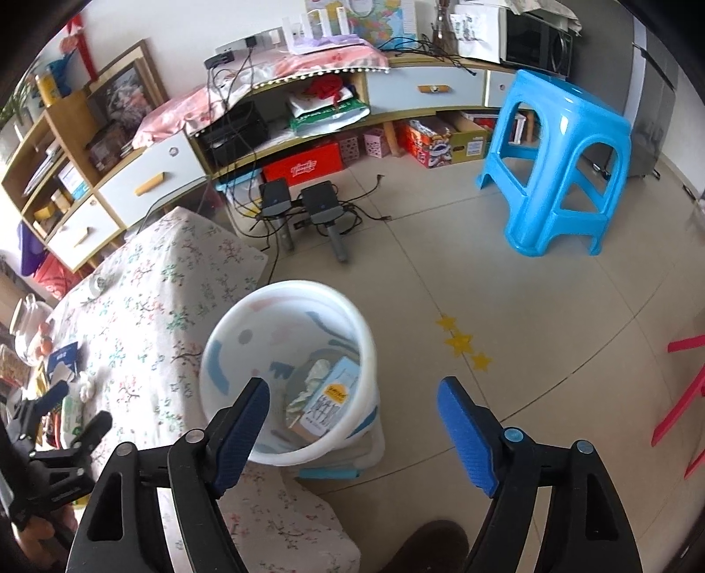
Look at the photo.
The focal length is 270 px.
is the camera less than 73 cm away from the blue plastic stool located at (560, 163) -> yep
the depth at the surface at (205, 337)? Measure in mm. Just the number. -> 306
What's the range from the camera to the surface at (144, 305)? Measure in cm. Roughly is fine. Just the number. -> 30
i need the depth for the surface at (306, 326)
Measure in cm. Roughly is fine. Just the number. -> 36
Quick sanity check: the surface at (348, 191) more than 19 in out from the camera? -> yep
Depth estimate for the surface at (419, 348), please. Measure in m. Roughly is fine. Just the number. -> 0.56
